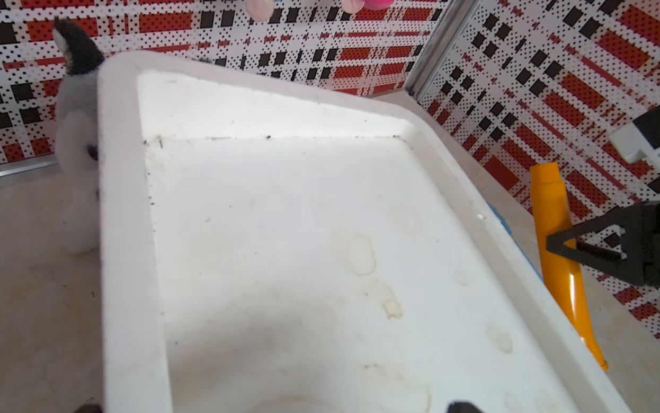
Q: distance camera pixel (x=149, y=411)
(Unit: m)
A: 0.072 m
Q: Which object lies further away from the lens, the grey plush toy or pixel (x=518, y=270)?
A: The grey plush toy
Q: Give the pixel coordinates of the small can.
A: Small can not found
